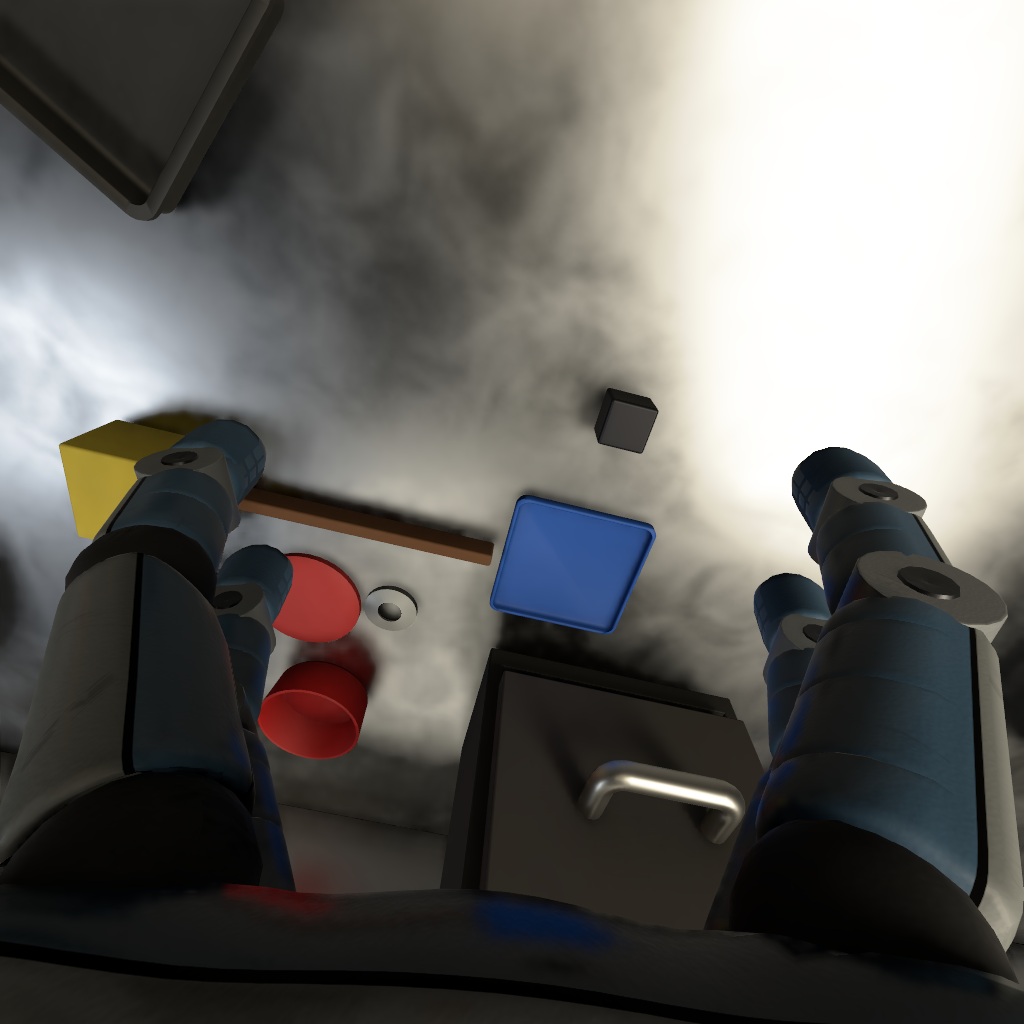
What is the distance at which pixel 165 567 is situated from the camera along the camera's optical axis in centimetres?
7.0

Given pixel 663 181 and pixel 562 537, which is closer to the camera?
pixel 663 181

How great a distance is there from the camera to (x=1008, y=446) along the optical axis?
1.086 ft

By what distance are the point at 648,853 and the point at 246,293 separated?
0.416 meters

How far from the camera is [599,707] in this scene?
384 millimetres

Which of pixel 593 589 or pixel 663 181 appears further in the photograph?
pixel 593 589

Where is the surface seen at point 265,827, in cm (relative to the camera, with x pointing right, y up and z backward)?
(-3.8, -4.9, -7.8)

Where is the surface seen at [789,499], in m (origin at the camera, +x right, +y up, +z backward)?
(0.197, 0.009, -0.357)

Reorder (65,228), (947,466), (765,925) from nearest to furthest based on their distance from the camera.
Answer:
1. (765,925)
2. (65,228)
3. (947,466)

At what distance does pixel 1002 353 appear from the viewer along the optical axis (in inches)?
11.98

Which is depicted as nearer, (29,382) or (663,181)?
(663,181)

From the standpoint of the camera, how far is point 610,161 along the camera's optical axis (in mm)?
269

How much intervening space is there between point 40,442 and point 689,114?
473 mm

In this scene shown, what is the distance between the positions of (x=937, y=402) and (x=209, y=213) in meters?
0.458

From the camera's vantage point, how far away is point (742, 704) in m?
0.456

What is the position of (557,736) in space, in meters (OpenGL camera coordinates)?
(0.032, -0.157, -0.353)

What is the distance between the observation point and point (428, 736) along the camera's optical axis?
1.637 feet

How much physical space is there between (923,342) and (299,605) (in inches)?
18.60

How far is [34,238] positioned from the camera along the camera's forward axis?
0.302 meters

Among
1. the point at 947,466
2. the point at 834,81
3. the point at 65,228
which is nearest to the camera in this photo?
the point at 834,81

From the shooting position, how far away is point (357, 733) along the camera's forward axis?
44.3 cm

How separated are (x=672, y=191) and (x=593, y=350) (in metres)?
0.092

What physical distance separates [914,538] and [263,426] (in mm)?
366
